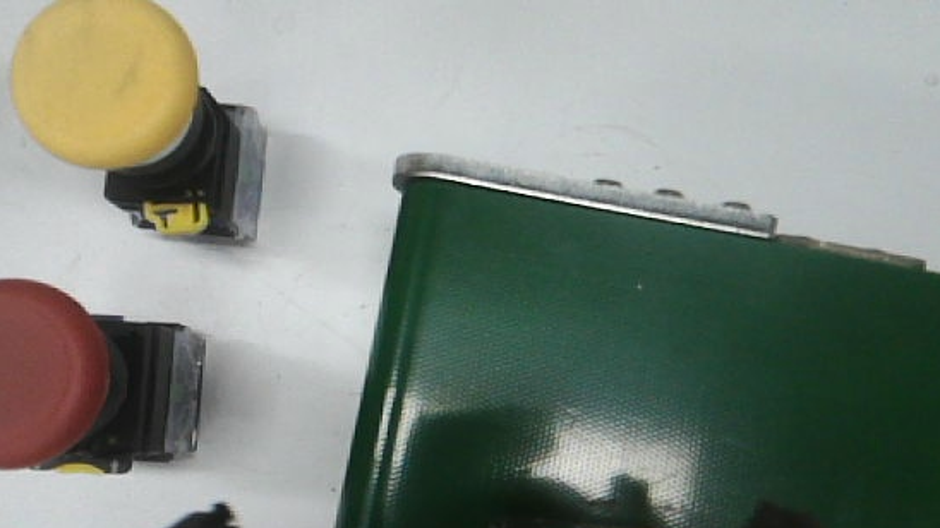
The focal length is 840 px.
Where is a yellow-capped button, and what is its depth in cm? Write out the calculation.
Location: (103, 72)
Edges: (12, 84), (198, 84)
Size in pixels = 198 − 12 = 186 px
Real size ≈ 3.7 cm
Distance from the camera = focal length × real size / size in pixels = 840 × 3.7 / 186 = 16.7 cm
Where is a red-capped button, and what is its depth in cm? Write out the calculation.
Location: (23, 350)
Edges: (25, 280), (25, 467)
Size in pixels = 467 − 280 = 187 px
Real size ≈ 3.7 cm
Distance from the camera = focal length × real size / size in pixels = 840 × 3.7 / 187 = 16.6 cm
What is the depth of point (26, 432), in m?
0.166
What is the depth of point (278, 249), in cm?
24.6
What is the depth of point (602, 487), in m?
0.171
